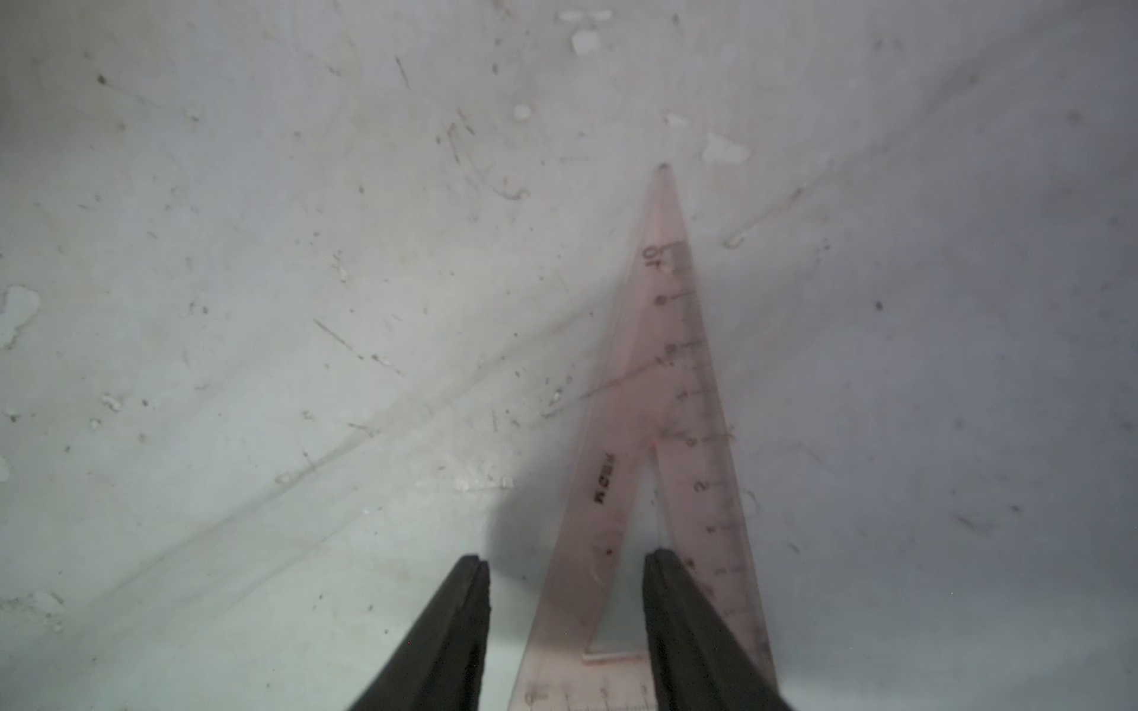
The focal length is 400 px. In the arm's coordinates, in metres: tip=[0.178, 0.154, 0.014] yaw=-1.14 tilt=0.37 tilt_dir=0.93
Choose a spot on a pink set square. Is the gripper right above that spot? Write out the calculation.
Pink set square: at (671, 343)
Spot straight below the gripper: (568, 559)
Offset right in the image: about 0.023 m
Offset up in the image: about 0.052 m
Image right, in the arm's axes = (cos(yaw), sin(yaw)) = (cos(-1.14), sin(-1.14)) = (0.418, -0.909)
Image up, in the arm's axes = (-sin(yaw), cos(yaw)) = (0.909, 0.418)
Move = offset right * image right + offset up * image up = 0.023 * (0.418, -0.909) + 0.052 * (0.909, 0.418) = (0.057, 0.001) m
New position = tip + move = (0.178, 0.154) + (0.057, 0.001) = (0.235, 0.155) m
Distance to move = sqrt(0.057^2 + 0.001^2) = 0.057 m
Lined up (within 0.02 m)? 0.057 >= 0.02, so no
